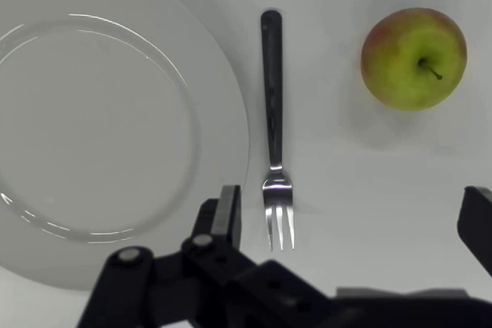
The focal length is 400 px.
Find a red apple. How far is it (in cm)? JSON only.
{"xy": [401, 72], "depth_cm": 25.5}
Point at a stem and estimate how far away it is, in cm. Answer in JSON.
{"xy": [425, 65], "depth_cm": 25.5}
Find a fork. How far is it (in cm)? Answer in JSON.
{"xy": [275, 127], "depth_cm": 31.9}
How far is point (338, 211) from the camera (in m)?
0.343
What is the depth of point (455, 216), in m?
0.345
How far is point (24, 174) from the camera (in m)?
0.322
